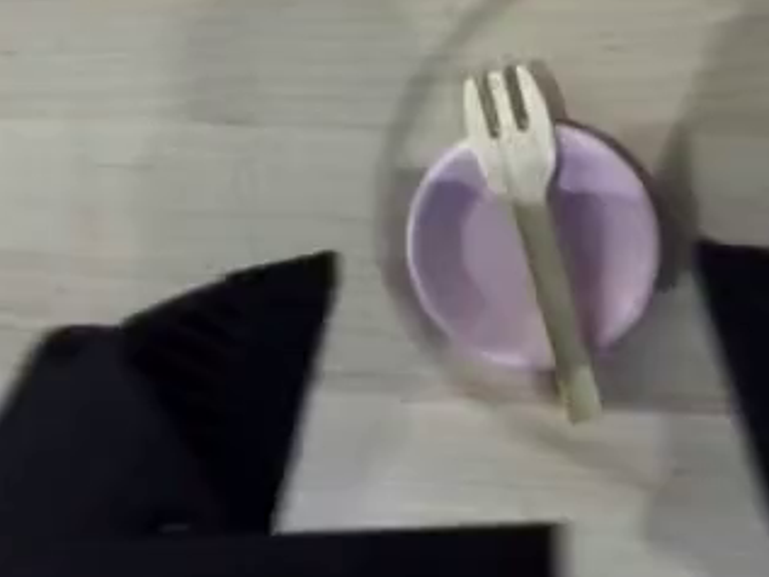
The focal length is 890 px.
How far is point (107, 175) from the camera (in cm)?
30.2
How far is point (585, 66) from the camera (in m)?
0.275
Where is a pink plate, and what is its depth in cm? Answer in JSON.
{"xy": [462, 236], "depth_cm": 28.2}
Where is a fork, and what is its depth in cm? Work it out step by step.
Location: (510, 127)
Edge pixels: (491, 70), (598, 392)
Apparent span = √((598 − 491)² + (392 − 70)²) = 339 px
Physical span ≈ 11.0 cm
Distance = focal length × physical span ÷ apparent span = 890 × 11.0 ÷ 339 = 28.9 cm
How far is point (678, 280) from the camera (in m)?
0.282
